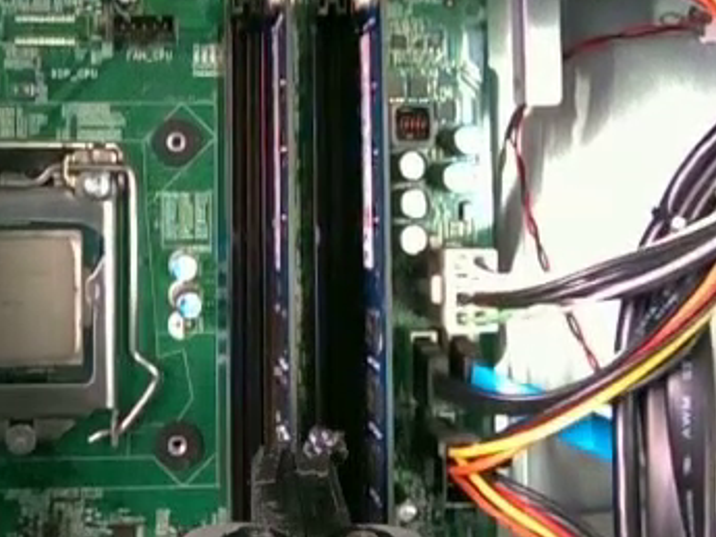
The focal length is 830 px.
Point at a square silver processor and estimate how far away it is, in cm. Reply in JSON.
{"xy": [19, 276], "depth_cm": 19.8}
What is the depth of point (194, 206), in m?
0.207
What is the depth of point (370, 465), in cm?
19.0
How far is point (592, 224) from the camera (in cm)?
22.7
